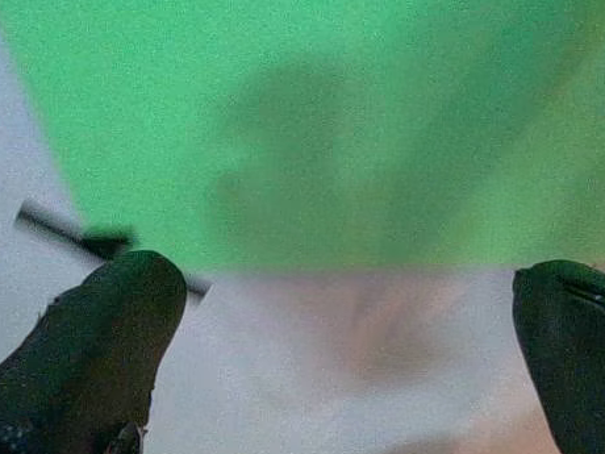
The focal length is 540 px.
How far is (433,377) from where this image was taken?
16.41 inches

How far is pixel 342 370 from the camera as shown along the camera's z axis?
0.412m

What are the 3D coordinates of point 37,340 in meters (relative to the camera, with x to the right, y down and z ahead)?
(-0.035, 0.015, 0.070)

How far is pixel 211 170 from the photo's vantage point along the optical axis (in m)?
0.286

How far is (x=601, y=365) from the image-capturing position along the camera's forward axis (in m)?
0.074

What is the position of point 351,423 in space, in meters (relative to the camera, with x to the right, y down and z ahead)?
(0.043, 0.173, 0.467)

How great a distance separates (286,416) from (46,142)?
0.300m

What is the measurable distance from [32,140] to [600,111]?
0.284 m

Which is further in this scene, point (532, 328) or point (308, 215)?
point (308, 215)

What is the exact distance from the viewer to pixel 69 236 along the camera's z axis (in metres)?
0.318

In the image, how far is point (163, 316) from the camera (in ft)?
0.298

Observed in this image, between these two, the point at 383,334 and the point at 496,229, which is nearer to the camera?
the point at 496,229

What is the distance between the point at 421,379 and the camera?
1.373 ft

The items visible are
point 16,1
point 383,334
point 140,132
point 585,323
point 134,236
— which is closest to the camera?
point 585,323

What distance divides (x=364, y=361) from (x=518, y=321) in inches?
12.43

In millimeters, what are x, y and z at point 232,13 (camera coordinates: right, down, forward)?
(-30, -92, 234)

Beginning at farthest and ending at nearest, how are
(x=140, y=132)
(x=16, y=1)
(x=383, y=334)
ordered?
(x=383, y=334) > (x=140, y=132) > (x=16, y=1)

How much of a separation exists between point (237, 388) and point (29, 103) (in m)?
0.267

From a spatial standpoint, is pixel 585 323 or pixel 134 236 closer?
pixel 585 323

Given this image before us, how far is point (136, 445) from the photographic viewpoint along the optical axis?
79 millimetres

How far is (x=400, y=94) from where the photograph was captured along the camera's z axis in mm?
256

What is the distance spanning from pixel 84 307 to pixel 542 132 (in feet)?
0.824

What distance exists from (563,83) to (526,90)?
1.7cm
